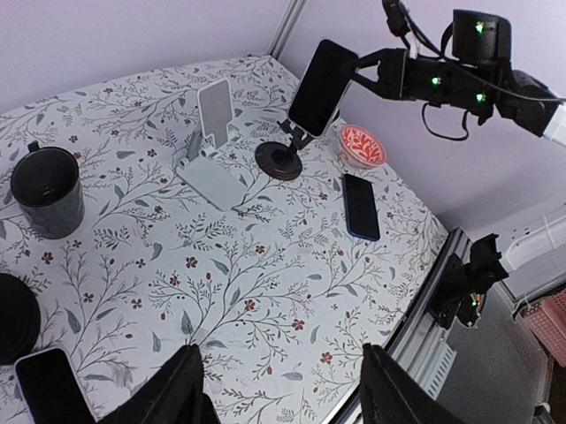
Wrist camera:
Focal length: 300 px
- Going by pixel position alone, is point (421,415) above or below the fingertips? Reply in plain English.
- Point (421,415) appears below the fingertips in the image.
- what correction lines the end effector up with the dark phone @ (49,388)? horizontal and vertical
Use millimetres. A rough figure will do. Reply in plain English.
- Shift 248 millimeters left and 181 millimeters down.
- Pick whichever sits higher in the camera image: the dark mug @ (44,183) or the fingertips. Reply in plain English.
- The dark mug @ (44,183) is higher in the camera image.
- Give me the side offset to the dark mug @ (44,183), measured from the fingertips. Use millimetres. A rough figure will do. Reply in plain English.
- It comes to 314 millimeters left.
